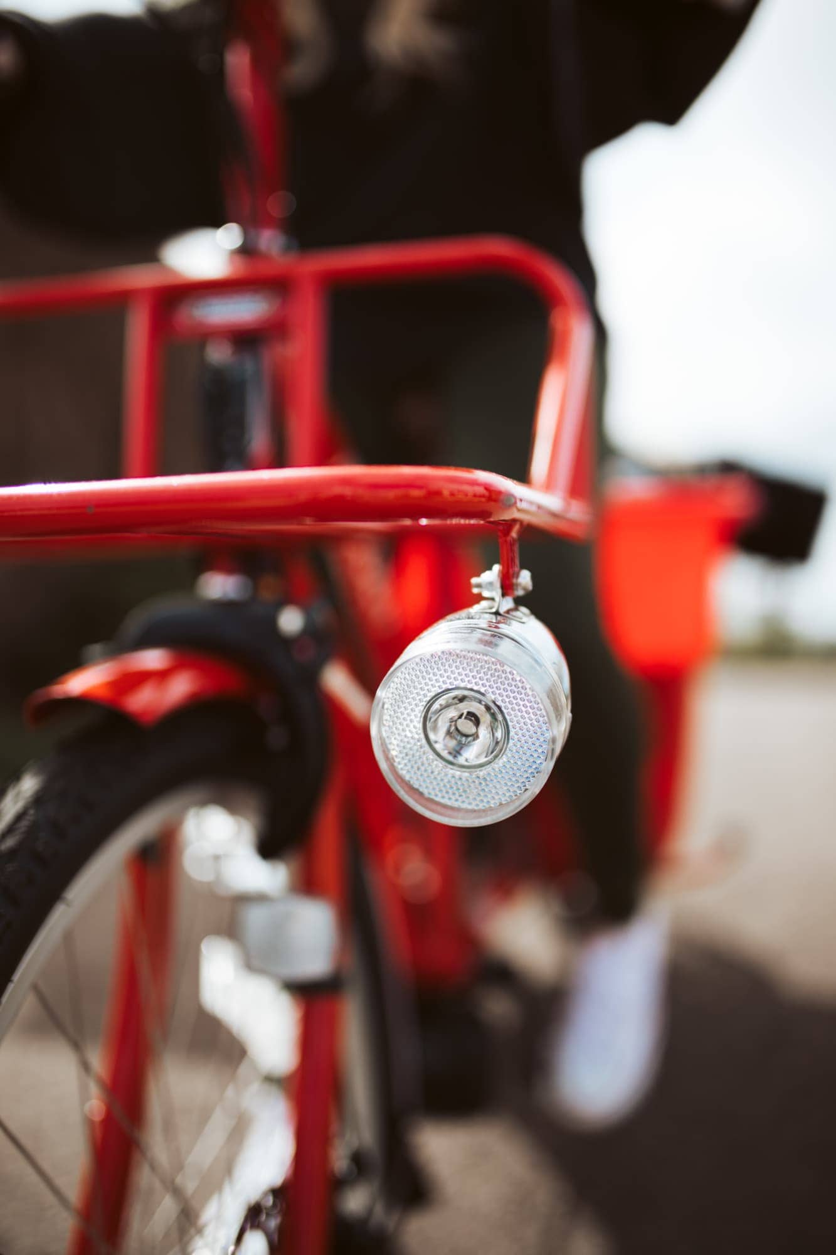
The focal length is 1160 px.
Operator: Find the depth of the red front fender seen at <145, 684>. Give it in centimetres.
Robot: about 59.1 centimetres
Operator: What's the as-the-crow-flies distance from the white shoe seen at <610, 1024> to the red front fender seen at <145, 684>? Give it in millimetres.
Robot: about 683 millimetres
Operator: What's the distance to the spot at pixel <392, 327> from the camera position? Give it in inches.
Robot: about 37.1 inches
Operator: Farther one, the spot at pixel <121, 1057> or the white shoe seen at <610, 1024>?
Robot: the white shoe seen at <610, 1024>
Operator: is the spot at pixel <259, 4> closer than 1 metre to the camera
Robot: yep
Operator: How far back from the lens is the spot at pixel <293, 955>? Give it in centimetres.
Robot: about 67.5 centimetres
